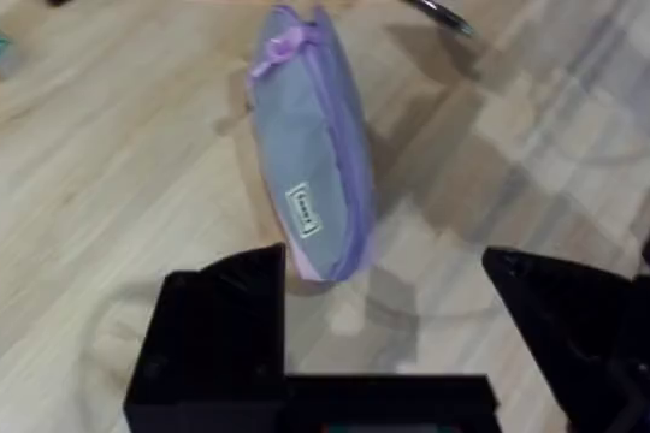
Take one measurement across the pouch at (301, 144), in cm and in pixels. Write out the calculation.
True size: about 9.1 cm
Edge pixels: (257, 152), (365, 133)
Size in pixels = sqrt((365 - 257)^2 + (152 - 133)^2) = 110 px
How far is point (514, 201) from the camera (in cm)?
42.4
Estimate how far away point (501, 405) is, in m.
0.377
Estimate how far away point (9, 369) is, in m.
0.331
